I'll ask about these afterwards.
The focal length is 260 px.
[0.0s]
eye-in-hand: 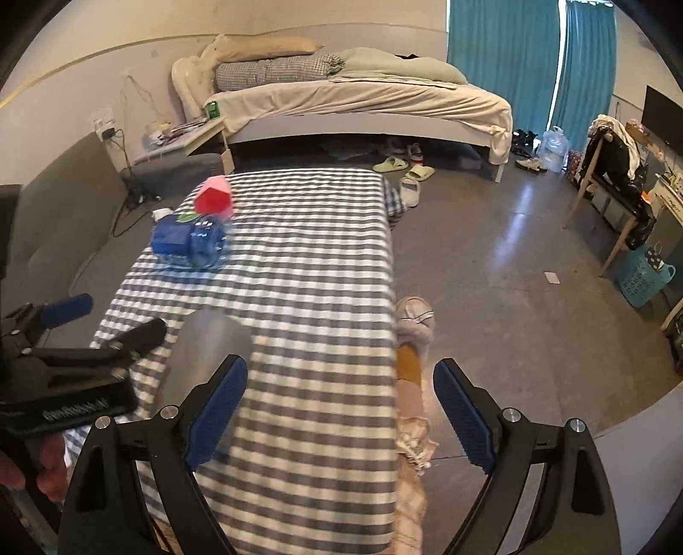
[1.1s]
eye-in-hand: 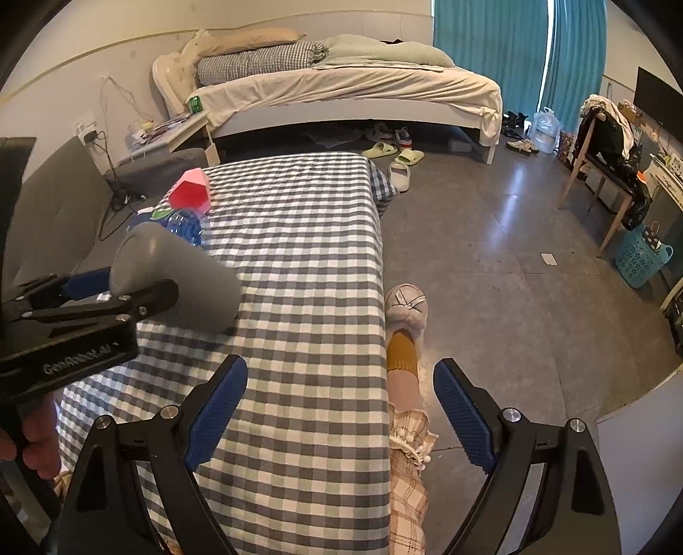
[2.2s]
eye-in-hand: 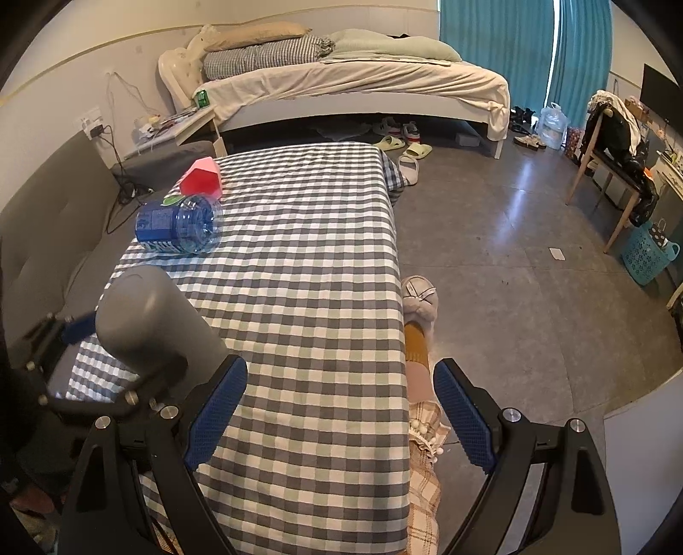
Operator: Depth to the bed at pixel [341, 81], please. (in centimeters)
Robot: 115.0
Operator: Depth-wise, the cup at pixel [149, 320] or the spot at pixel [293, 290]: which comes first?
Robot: cup at pixel [149, 320]
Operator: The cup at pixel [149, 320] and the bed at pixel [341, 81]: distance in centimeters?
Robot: 157.5
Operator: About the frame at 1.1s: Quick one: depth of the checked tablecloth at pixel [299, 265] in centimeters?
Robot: 27.5
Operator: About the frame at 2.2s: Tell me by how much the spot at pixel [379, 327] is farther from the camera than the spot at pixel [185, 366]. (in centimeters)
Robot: 8.4
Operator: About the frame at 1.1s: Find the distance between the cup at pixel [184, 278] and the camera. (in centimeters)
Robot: 15.4
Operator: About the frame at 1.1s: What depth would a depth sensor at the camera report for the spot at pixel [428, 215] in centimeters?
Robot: 111.9
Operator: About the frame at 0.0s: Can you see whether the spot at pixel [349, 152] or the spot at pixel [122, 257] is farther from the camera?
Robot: spot at pixel [349, 152]
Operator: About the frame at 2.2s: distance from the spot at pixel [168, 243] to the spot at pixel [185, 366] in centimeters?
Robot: 19.3
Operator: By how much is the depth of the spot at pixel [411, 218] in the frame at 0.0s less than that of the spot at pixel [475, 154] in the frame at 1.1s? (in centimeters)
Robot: 32.9
